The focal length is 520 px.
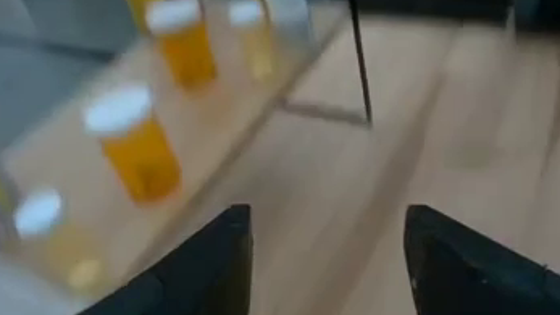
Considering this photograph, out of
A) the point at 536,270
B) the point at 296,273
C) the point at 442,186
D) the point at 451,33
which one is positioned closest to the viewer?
the point at 536,270

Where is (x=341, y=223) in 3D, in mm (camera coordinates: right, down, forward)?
(59, 63, 505)

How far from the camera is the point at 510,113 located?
1.866 feet

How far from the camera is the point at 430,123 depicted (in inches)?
23.03

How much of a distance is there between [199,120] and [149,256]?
127 mm

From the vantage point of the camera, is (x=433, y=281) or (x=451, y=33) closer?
(x=433, y=281)

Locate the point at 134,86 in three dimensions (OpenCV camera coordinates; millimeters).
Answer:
(-133, -65, 480)

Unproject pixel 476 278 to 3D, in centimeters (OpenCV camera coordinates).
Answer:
(2.8, 1.7, 7.4)

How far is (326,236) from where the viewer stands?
49.7 centimetres

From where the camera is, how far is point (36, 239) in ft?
0.934

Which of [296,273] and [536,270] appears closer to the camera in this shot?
[536,270]

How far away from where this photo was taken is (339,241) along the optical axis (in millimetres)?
490

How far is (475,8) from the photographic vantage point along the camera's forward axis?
2.380 ft

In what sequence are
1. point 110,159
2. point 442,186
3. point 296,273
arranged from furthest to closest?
1. point 442,186
2. point 296,273
3. point 110,159

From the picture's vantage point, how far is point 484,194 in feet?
1.623

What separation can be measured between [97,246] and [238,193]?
23.5 cm

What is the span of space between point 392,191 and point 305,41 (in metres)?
0.178

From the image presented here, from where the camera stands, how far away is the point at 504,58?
644 mm

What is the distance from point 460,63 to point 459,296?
2.043 ft

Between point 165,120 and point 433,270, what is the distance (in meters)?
0.366

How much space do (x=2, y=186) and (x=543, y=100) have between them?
0.535m

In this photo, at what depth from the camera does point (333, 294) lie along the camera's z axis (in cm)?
45.0

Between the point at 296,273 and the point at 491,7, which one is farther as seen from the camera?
the point at 491,7
